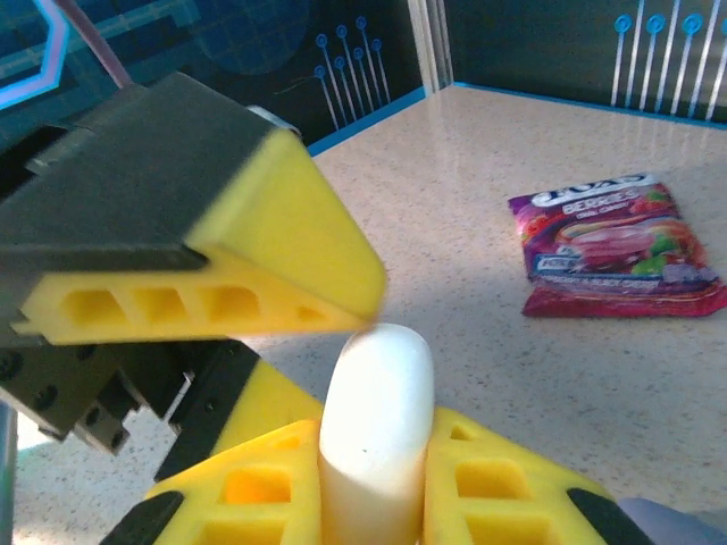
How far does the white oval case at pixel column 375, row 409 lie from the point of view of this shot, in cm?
7.5 cm
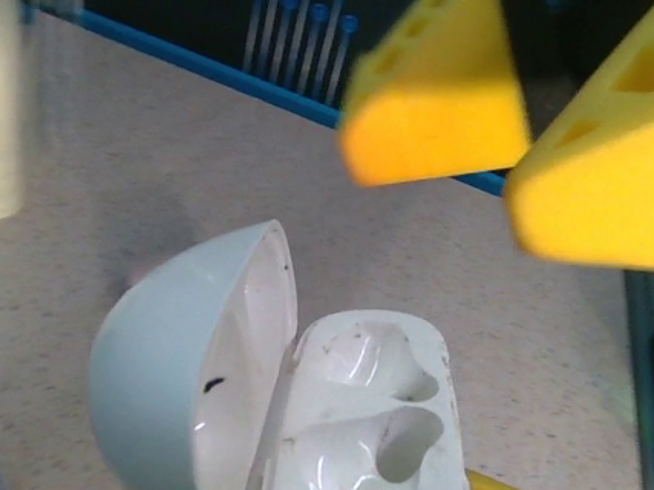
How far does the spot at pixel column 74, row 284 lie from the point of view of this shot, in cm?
36.9 cm
